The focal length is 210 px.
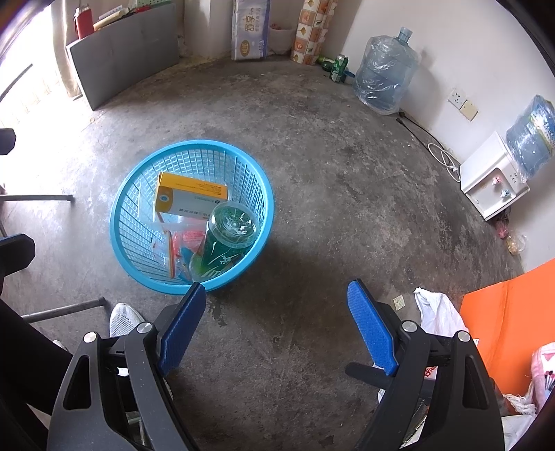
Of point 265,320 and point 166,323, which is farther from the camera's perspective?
point 265,320

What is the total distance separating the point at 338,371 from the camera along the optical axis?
39.6cm

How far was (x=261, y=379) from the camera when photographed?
0.37m

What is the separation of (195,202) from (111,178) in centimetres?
43.5

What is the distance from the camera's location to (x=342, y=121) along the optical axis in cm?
75.1

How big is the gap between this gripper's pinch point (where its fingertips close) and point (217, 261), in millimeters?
198

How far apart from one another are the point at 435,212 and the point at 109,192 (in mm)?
1120

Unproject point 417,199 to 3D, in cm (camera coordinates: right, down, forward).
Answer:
(51.8, -10.7, 65.1)

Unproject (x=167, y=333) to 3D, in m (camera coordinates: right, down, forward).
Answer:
(-0.042, 0.041, 0.068)

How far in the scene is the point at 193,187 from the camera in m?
0.31

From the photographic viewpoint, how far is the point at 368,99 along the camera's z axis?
2.743 ft

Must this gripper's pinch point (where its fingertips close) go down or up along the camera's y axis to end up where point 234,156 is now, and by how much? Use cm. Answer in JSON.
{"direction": "up", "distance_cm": 15.5}

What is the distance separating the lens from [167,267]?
12.46 inches

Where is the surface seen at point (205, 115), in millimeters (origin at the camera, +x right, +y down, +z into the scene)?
(-253, -406, 652)

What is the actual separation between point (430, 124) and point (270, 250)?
1164 millimetres

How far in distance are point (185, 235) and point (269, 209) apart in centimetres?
17.9

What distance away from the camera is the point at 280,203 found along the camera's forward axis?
0.55 meters

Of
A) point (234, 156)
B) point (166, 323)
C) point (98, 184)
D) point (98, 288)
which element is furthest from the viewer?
point (98, 184)

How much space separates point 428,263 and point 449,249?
0.16m

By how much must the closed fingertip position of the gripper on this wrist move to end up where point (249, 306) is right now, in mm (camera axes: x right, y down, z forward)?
(-59, 130, 306)

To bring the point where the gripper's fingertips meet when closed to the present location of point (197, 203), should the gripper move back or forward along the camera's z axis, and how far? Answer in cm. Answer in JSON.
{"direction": "forward", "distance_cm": 19.7}

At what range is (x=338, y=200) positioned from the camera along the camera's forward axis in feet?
1.91

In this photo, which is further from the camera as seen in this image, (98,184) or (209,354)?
(98,184)

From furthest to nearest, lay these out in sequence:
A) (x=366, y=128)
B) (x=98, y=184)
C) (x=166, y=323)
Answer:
1. (x=366, y=128)
2. (x=98, y=184)
3. (x=166, y=323)

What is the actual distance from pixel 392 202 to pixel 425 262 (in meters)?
0.23

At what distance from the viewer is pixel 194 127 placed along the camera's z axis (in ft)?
2.03

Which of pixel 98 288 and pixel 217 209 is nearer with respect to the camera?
pixel 217 209
